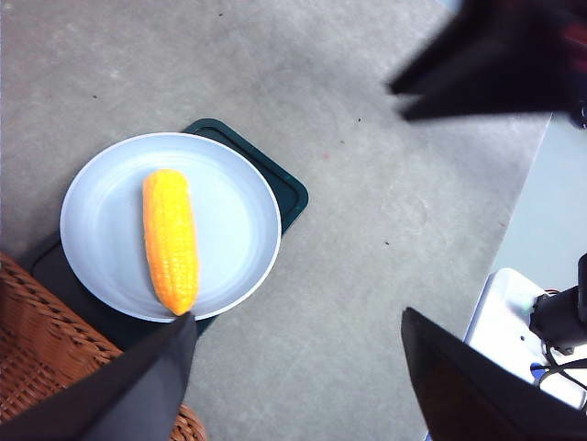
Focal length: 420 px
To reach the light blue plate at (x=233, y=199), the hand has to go left.
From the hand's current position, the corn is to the left.
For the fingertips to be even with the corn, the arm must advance 26.5 centimetres.
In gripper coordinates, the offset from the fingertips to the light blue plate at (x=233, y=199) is 7.6 centimetres left, 6.9 centimetres down and 33.7 centimetres forward.
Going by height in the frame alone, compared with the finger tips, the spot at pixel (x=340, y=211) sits higher.
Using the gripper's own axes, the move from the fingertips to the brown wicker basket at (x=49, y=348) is 19.3 centimetres left, 13.3 centimetres down and 16.2 centimetres forward.
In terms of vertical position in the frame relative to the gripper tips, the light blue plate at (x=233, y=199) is further up.
